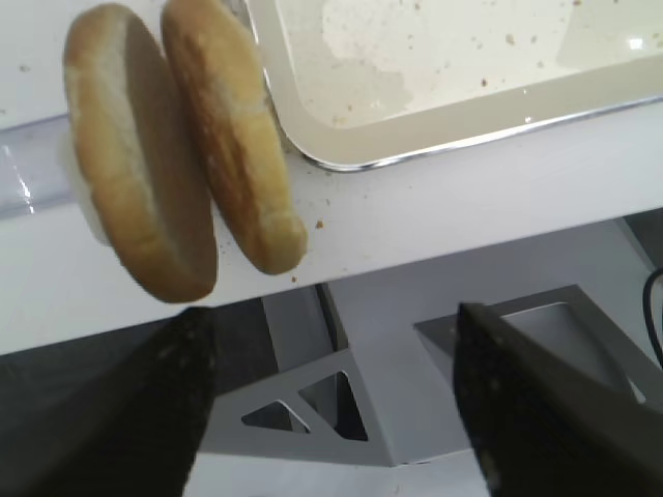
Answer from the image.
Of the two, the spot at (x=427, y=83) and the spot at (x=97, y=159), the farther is the spot at (x=427, y=83).
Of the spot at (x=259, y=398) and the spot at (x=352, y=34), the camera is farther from the spot at (x=259, y=398).
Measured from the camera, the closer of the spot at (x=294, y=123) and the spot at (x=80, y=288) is the spot at (x=294, y=123).
